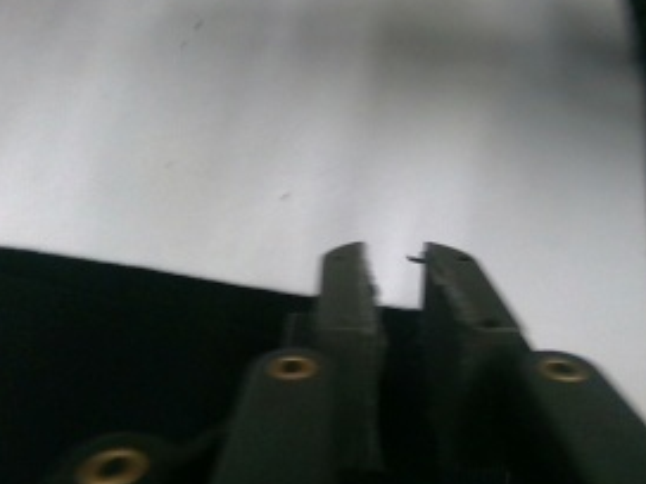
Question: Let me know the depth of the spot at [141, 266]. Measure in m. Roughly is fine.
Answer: 0.15 metres

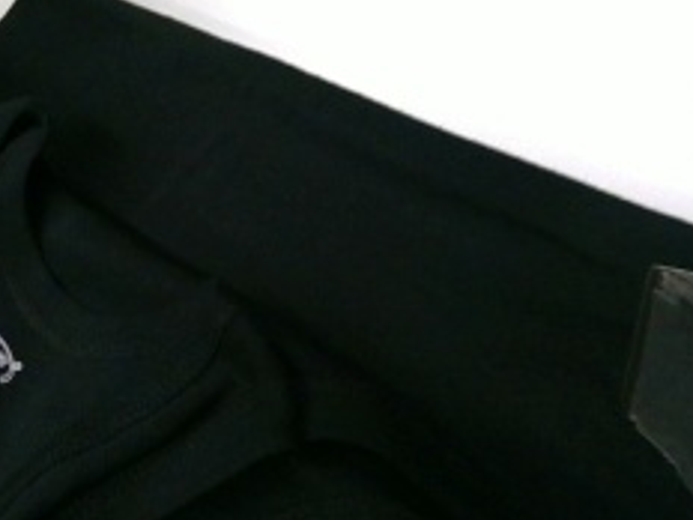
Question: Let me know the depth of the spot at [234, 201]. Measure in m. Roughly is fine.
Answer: 0.23 metres

